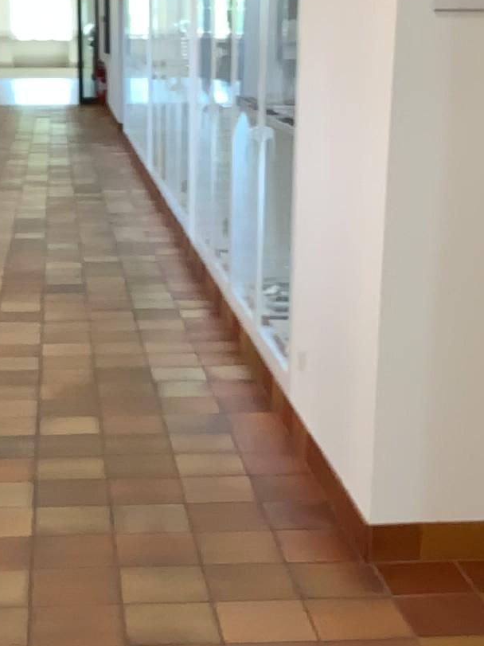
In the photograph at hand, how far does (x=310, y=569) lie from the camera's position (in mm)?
3784

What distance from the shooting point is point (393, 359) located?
12.2 feet

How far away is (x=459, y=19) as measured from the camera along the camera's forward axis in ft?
11.5

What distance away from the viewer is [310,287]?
4.49 metres

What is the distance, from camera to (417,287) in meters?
3.66

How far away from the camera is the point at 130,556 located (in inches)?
151

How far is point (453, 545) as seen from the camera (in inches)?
154
